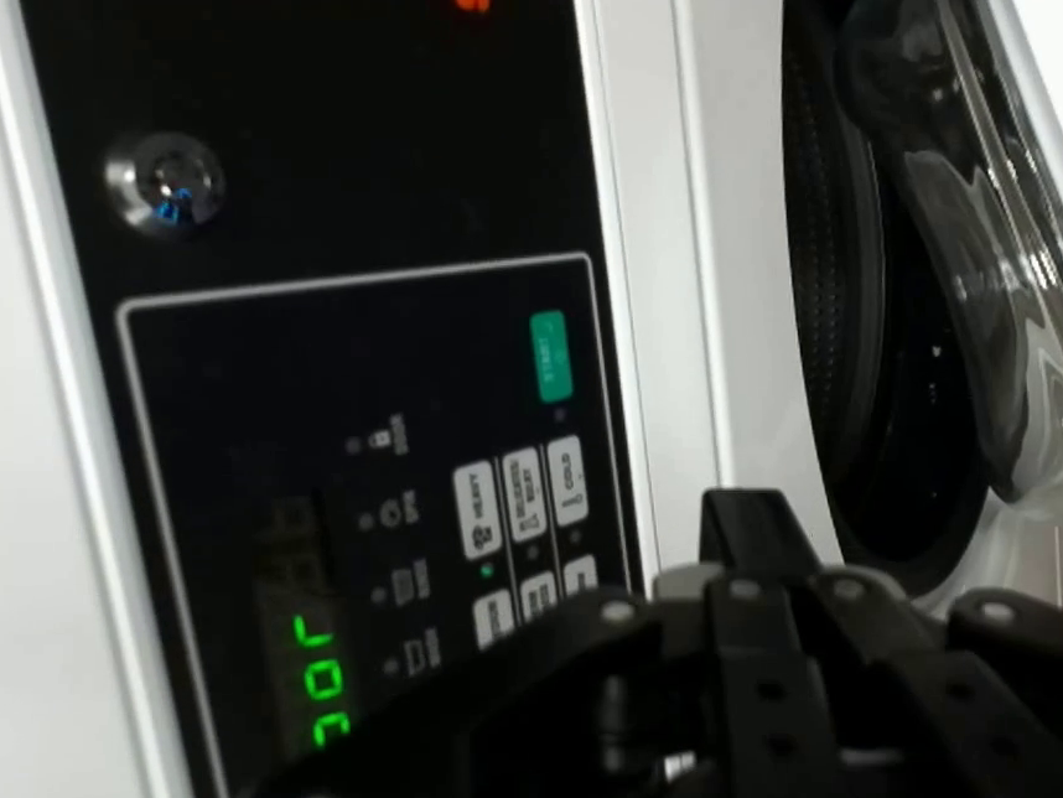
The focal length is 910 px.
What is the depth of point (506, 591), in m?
0.23
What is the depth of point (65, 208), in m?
0.16
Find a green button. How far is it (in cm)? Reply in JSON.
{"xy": [549, 330], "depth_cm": 23.9}
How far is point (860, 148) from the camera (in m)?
0.69
